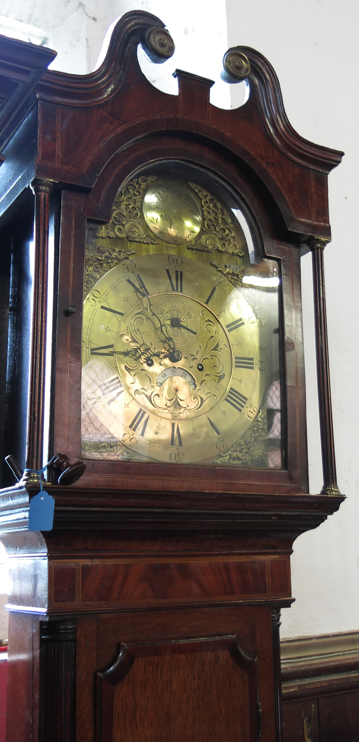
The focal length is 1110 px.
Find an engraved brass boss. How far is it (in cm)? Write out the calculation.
Pixel: (172, 212)
Edges: (153, 184), (190, 240)
Size in pixels = sqrt((190 - 153)^2 + (240 - 184)^2) = 67 px
Physical size: about 10.6 cm
Depth = focal length * physical size / size in pixels = 1110 * 10.6 / 67 = 175.6 cm
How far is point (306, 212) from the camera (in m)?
1.83
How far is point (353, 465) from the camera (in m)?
2.32
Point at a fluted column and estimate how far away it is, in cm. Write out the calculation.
Pixel: (38, 323)
Edges: (36, 467), (42, 180)
Size in pixels = sqrt((42 - 36)^2 + (467 - 180)^2) = 287 px
Physical size: about 40.4 cm
Depth = focal length * physical size / size in pixels = 1110 * 40.4 / 287 = 156.3 cm
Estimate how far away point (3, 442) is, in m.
1.72
